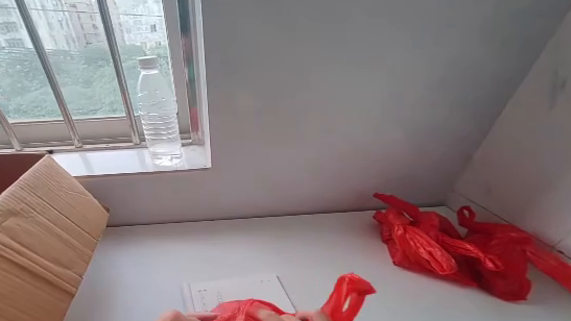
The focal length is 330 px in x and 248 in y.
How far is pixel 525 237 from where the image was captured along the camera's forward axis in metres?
0.602

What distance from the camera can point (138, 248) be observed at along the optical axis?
0.545 m

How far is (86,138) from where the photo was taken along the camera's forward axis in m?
0.764

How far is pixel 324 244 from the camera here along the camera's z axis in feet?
2.062

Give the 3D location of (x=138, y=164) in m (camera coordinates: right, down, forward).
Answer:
(-0.332, 0.002, 0.730)

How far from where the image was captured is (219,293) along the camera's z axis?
17.96 inches

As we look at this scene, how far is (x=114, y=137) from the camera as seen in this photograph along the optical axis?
0.803 meters

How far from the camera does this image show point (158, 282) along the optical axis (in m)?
0.461

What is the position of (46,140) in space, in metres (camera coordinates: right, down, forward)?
(-0.528, -0.072, 0.685)

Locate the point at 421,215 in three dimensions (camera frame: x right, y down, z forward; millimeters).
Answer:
(234, 131, 634)

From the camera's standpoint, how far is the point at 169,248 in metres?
0.555

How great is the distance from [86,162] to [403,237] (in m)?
0.676

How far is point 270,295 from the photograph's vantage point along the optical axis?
1.533 feet
